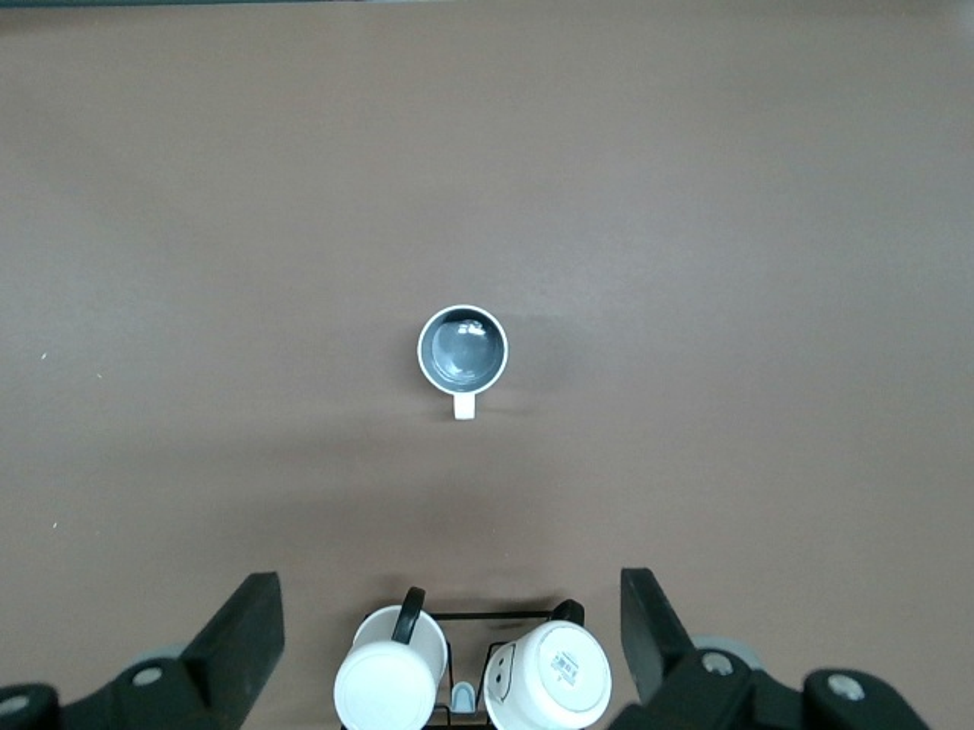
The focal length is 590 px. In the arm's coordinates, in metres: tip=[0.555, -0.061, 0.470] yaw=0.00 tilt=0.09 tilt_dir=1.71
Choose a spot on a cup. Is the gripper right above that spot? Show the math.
Cup: pixel (393, 668)
Going straight down, the gripper lands at: (482, 412)
Error right in the picture ≈ -0.076 m
Error up in the picture ≈ -0.206 m
Picture right, in the arm's axes = (cos(yaw), sin(yaw)) = (cos(0.00), sin(0.00)) = (1.000, 0.000)
Picture up, in the arm's axes = (-sin(yaw), cos(yaw)) = (0.000, 1.000)
Move = error right * picture right + error up * picture up = -0.076 * (1.000, 0.000) + (-0.206) * (0.000, 1.000) = (-0.076, -0.206) m
Target = tip + move = (0.555, -0.061) + (-0.076, -0.206) = (0.479, -0.267) m
Length of the move = sqrt((-0.076)^2 + (-0.206)^2) = 0.220 m
Lined up (within 0.02 m)? 0.220 >= 0.02, so no
